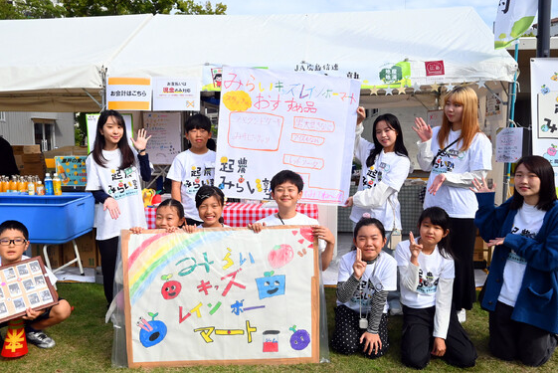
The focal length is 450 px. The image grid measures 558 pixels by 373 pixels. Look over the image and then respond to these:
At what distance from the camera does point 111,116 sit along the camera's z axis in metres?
3.54

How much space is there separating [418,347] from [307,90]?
6.70 ft

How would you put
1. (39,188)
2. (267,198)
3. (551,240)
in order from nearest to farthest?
(551,240), (267,198), (39,188)

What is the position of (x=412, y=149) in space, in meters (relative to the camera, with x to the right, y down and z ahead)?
(3.89, -1.07, 13.15)

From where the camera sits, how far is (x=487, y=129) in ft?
20.7

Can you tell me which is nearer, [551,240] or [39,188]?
[551,240]

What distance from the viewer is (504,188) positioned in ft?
14.7

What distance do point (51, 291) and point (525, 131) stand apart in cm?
1005

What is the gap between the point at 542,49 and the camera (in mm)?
4120

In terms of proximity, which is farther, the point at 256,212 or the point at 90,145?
the point at 90,145

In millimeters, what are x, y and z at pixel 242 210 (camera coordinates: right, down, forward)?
(-345, 225, 4234)

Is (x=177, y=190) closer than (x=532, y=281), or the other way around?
(x=532, y=281)

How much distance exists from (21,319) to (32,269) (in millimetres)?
363

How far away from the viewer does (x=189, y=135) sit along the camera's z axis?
12.0ft

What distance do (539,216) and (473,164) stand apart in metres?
0.64

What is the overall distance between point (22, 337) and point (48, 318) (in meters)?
0.19

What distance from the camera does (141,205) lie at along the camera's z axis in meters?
3.75

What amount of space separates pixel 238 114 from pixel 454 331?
225 cm

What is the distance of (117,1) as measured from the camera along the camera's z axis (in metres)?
17.7

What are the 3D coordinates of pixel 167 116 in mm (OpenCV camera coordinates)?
(-1716, -1071, 6998)

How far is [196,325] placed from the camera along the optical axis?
2804 mm

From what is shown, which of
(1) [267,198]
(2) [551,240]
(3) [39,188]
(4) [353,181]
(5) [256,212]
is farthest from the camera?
(4) [353,181]

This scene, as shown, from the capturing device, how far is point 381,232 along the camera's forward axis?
9.97 ft
